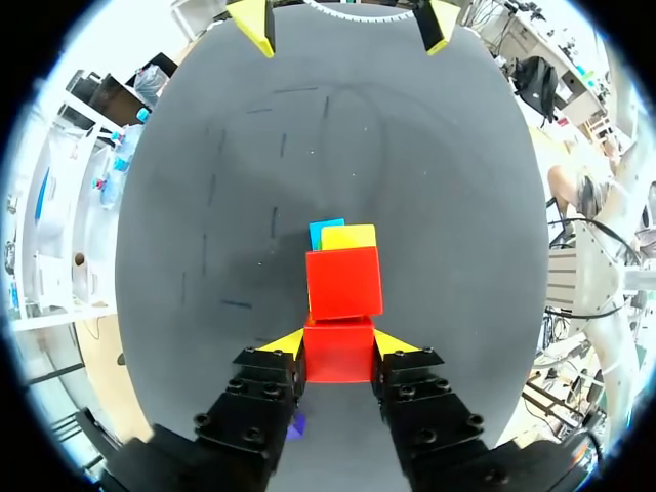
Distance (the surface at <434, 327>, the red cube at pixel <338, 352>) (centimetres): 15.3
the surface at <323, 405> z-depth (centimetres): 20.0
the surface at <275, 147> distance to camera (centimetres): 21.6
the red cube at pixel <338, 352> depth value (centimetres): 9.6
